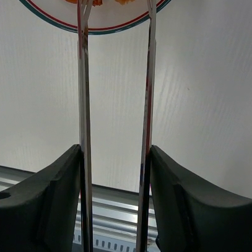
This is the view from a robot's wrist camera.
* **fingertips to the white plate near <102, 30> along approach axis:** 13.5 centimetres
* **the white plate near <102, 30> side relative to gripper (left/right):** left
